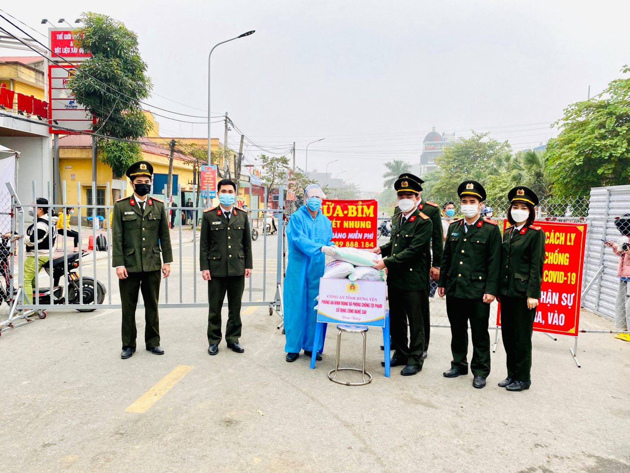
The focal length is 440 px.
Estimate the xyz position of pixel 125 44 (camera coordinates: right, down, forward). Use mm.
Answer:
(-9252, -9368, 21391)

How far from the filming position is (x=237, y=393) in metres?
3.80

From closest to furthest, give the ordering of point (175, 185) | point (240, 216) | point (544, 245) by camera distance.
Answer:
point (544, 245) → point (240, 216) → point (175, 185)

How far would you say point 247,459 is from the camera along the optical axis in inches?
111

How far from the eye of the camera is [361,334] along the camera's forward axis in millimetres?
5855

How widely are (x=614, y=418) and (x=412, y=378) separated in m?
1.66

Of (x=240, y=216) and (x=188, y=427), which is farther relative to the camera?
(x=240, y=216)

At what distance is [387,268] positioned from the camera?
4516 mm

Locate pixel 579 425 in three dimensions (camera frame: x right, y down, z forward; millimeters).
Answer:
(2062, 1471, 3416)

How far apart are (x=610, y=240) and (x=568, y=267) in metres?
2.48

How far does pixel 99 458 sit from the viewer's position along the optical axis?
2.79 m

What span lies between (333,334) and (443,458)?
312cm

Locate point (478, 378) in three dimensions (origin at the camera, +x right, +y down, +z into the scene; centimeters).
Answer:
(156, 135, 416)

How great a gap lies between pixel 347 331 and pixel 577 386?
228cm

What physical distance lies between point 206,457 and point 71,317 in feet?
14.3

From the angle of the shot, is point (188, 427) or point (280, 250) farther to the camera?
point (280, 250)

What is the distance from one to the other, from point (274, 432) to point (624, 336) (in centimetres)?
522

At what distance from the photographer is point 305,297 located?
4742mm

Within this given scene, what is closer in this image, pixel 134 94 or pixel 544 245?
pixel 544 245

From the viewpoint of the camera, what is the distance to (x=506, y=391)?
13.3 ft

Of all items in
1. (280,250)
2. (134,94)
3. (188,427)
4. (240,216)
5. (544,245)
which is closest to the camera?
(188,427)

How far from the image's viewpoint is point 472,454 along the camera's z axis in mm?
2943

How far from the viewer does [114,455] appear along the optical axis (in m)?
2.81
